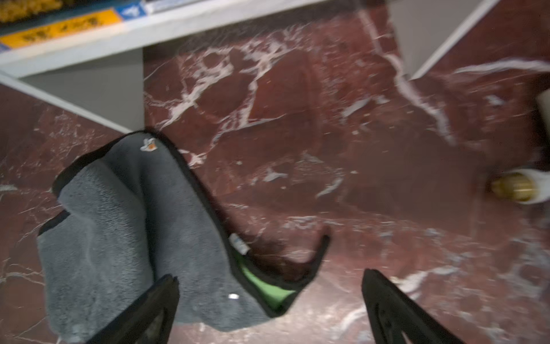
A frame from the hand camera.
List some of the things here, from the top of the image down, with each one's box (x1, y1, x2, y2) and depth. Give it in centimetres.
white shelf: [0, 0, 324, 79], 10.8 cm
gray cloth: [38, 132, 280, 342], 17.4 cm

